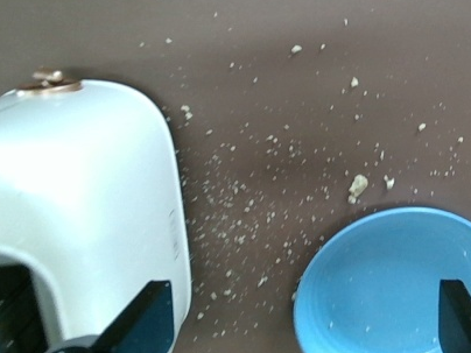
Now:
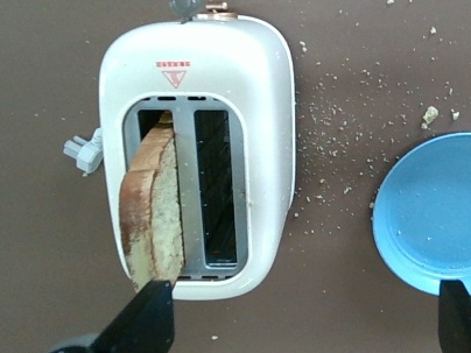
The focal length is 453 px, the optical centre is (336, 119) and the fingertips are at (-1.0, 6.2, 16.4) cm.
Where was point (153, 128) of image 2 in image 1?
out of view
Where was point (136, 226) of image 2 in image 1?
out of view
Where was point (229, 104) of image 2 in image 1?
[26, 257]
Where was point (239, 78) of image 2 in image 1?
[40, 220]
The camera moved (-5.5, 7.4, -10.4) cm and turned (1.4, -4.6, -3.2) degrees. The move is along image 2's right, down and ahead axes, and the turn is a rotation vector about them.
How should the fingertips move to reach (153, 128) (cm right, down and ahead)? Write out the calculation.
In image 1: out of view, so can't triangulate
Depth by eye ~ 33.1 cm
Right of the camera = (x - centre x) * depth / focal length = (153 - 336) * 33.1 / 453 = -13.4 cm
Down from the camera = (y - centre y) * depth / focal length = (128 - 119) * 33.1 / 453 = 0.7 cm
From the fingertips = (right, down, depth) - fingertips = (-13.4, 0.7, 33.1) - (-1.0, 6.2, 16.4) = (-12.4, -5.5, 16.7) cm
Between the fingers? no
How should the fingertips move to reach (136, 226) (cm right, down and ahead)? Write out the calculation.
In image 1: out of view, so can't triangulate
Depth by eye ~ 26.9 cm
Right of the camera = (x - centre x) * depth / focal length = (136 - 336) * 26.9 / 453 = -11.9 cm
Down from the camera = (y - centre y) * depth / focal length = (226 - 119) * 26.9 / 453 = 6.4 cm
From the fingertips = (right, down, depth) - fingertips = (-11.9, 6.4, 26.9) - (-1.0, 6.2, 16.4) = (-10.9, 0.2, 10.5) cm
Between the fingers? no
